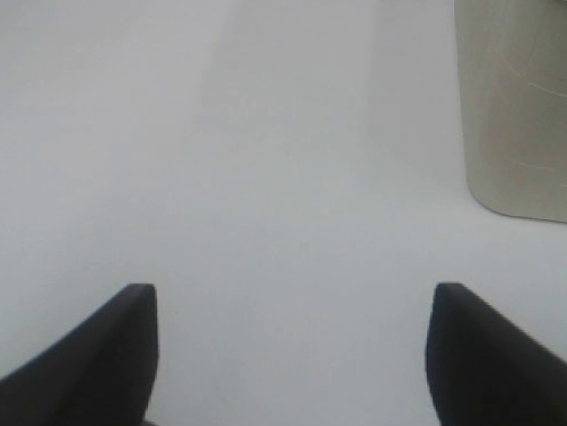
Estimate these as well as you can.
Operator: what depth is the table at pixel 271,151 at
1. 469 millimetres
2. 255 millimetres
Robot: 1
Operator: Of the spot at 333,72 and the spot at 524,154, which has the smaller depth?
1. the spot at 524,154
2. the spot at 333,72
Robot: 1
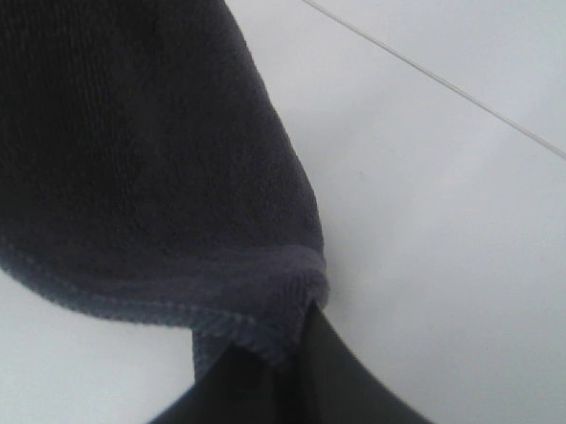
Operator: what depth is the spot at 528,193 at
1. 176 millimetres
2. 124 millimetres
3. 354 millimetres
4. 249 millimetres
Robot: 3
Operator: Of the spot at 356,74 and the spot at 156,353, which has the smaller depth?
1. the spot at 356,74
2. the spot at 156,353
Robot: 2
